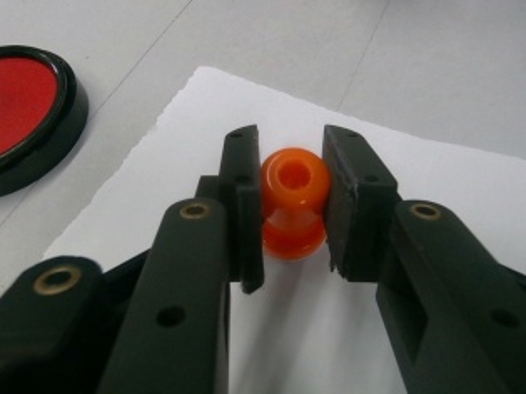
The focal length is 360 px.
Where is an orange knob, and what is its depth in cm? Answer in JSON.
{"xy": [293, 171], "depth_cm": 9.7}
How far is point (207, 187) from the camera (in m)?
0.086
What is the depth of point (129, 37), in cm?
17.1
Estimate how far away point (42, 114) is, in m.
0.134
